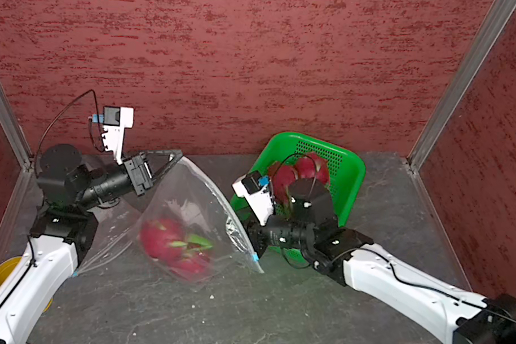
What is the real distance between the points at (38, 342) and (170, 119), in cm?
65.2
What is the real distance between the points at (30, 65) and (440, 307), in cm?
101.3
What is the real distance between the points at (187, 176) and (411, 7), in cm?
65.5
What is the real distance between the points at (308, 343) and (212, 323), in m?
0.213
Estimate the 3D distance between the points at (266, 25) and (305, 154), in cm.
37.3
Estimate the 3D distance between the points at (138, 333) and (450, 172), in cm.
91.6
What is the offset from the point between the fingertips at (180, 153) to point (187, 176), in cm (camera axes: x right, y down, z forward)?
1.2, 3.8, 2.3
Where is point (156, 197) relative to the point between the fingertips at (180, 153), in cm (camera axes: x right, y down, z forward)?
-4.9, 7.4, 7.3
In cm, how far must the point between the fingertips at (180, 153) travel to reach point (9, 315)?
36.0
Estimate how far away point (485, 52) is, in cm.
97.0
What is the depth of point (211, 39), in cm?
96.0
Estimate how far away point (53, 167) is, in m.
0.570
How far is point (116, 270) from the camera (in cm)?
99.7
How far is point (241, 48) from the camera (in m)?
0.978
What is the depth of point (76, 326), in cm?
90.8
